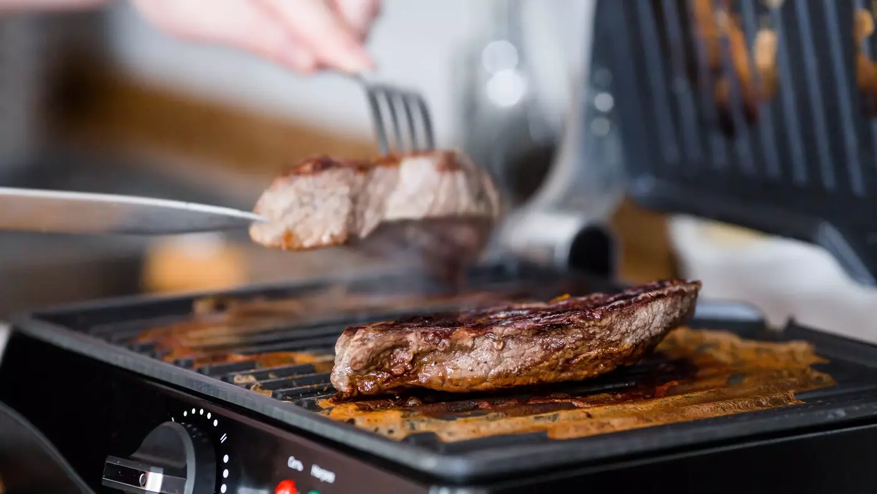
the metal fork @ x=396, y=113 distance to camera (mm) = 608
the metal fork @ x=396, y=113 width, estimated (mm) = 27
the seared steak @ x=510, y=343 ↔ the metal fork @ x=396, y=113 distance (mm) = 185
